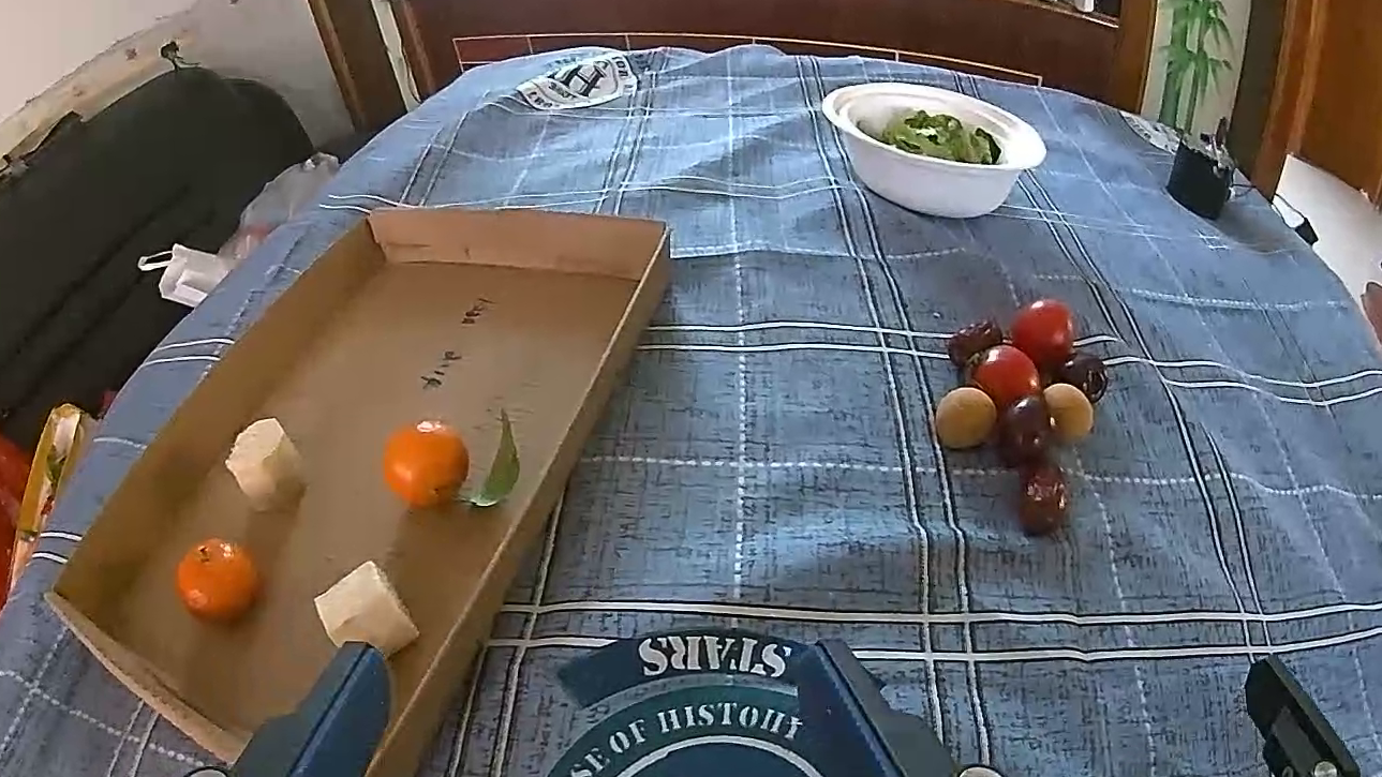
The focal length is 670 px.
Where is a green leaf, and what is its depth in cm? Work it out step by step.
Position in the image: (503, 475)
Endpoints: (479, 508), (514, 435)
Apparent span = √((514 − 479)² + (508 − 435)²) = 81 px
Actual span ≈ 3.4 cm
Depth = focal length × actual span ÷ apparent span = 670 × 3.4 ÷ 81 = 28.1 cm
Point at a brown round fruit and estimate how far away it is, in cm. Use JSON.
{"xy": [967, 417], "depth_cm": 23.7}
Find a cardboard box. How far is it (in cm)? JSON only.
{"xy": [455, 315], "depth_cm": 35.2}
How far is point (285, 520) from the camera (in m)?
0.279
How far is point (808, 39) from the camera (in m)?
0.707
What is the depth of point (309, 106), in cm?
129.4
